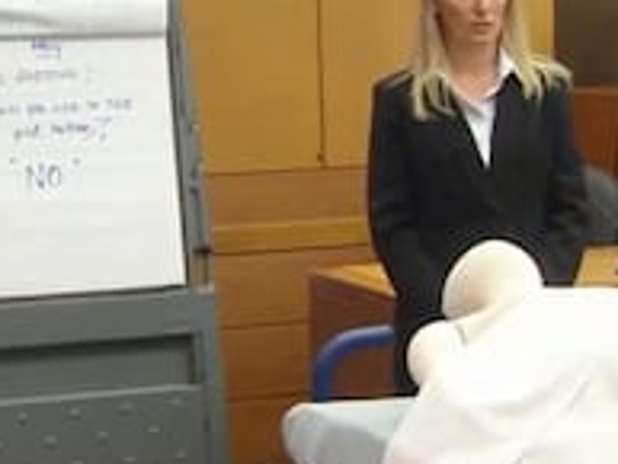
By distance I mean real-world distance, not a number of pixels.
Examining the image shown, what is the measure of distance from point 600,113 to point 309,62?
87cm

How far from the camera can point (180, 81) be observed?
5.02 metres

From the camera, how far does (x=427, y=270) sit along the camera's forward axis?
4002 mm

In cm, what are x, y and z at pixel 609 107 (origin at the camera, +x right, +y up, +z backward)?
(85, 36, -581)

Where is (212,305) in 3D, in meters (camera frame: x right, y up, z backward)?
(-0.23, -0.18, -4.99)

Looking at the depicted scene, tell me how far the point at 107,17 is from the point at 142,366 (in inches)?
32.9

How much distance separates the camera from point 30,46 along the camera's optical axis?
16.2 ft

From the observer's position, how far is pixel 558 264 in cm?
412

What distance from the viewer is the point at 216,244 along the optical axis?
557 cm

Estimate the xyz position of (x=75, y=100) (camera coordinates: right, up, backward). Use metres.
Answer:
(-0.55, 0.31, -4.93)

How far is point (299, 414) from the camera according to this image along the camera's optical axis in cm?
312

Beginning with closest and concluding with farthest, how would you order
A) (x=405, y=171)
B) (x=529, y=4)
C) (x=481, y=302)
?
(x=481, y=302) → (x=405, y=171) → (x=529, y=4)

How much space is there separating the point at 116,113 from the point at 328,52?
0.90 meters

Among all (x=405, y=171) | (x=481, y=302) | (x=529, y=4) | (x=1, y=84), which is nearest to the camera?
(x=481, y=302)

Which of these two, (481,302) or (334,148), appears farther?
(334,148)

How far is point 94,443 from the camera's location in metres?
4.89

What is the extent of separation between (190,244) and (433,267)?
112cm

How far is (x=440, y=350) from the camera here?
275cm

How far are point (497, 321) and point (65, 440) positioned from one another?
7.67ft

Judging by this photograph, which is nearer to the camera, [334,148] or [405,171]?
[405,171]

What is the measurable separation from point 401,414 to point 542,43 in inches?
122

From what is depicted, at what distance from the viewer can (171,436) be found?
195 inches
